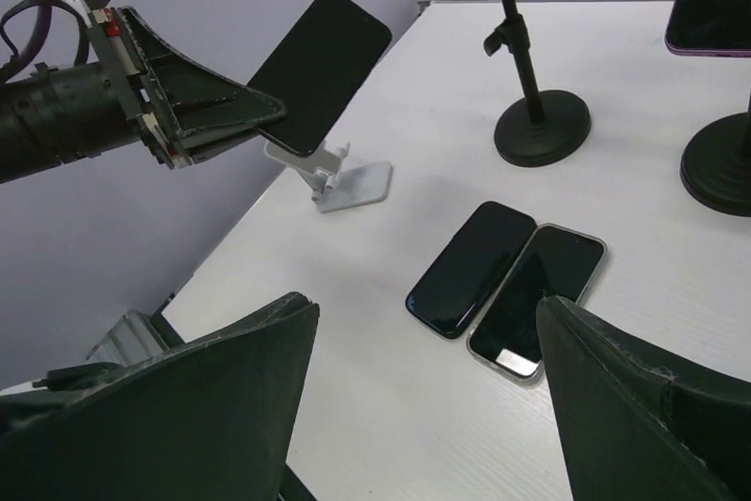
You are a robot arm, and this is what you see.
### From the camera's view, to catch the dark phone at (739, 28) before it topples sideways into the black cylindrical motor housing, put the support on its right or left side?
Left.

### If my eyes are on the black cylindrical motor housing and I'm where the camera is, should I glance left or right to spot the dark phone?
Right.

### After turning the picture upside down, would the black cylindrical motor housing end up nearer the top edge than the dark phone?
Yes.

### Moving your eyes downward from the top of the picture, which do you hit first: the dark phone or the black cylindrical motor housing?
The dark phone.

